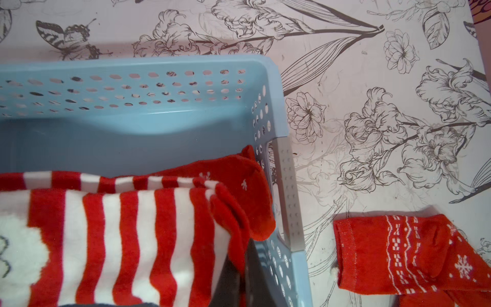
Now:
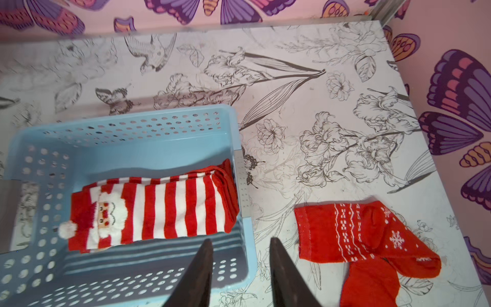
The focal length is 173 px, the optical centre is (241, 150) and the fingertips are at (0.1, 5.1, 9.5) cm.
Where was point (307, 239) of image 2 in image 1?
[351, 263]
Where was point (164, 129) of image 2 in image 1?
[151, 95]
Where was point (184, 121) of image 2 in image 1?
[186, 82]
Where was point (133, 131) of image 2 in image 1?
[97, 94]
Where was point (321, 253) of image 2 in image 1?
[368, 282]
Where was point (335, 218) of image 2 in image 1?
[387, 236]
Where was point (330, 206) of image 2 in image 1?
[381, 219]
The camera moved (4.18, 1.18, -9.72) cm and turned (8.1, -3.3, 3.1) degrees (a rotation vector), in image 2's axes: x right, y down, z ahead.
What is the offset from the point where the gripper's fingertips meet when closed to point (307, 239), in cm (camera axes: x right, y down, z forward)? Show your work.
Match in image 1: (351, 263)
Lens distortion: small
Corrected for the turn = (351, 263) rotated by (-8.1, 3.3, -3.1) degrees = (387, 300)
Shift in x = 387 - 307 = 80 px
Pixels from centre = 387 - 241 = 146 px
Depth = (focal length * move right - pixels from centre * move ahead) / shift = (173 * 4.18 - 146 * (-9.72)) / 80 = (723.14 - (-1419.12)) / 80 = 2142.26 / 80 = 26.8 cm
Right of the camera: about 10.2 cm
Down from the camera: about 12.8 cm
From the fingertips = (right, down, depth) - fingertips = (10.2, 12.8, 26.8) - (0.1, 5.1, 9.5) = (10.1, 7.7, 17.3) cm
Would the fingertips close on that exact spot? no
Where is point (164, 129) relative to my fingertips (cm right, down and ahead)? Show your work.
Match in image 1: (151, 95)
Lens distortion: small
Corrected for the turn = (151, 95) rotated by (-8.1, 3.3, -3.1) degrees = (164, 126)
Shift in y = 126 - 129 = -3 px, too small to triangulate
Estimated depth: about 28.0 cm
Right of the camera: about -12.4 cm
Down from the camera: about -3.1 cm
From the fingertips = (right, down, depth) - fingertips = (-12.4, -3.1, 28.0) - (0.1, 5.1, 9.5) = (-12.5, -8.2, 18.5) cm
Would the fingertips close on that exact spot? no
